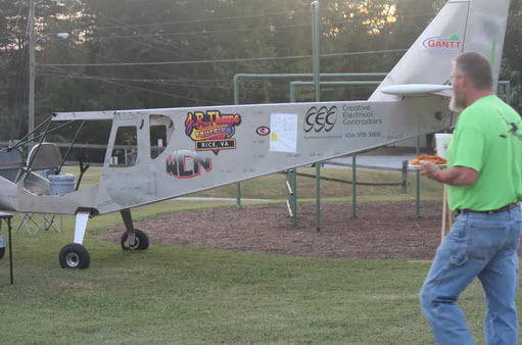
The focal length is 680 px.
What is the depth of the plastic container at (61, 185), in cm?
907.8
